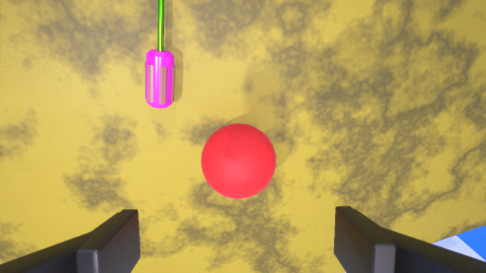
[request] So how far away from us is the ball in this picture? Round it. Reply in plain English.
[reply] It's about 0.21 metres away.
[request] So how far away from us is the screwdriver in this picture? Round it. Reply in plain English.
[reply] It's about 0.21 metres away.
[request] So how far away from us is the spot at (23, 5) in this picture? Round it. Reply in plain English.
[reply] It's about 0.19 metres away.
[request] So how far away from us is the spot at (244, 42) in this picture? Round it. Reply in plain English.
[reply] It's about 0.23 metres away.
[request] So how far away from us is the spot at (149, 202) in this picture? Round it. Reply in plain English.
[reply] It's about 0.28 metres away.
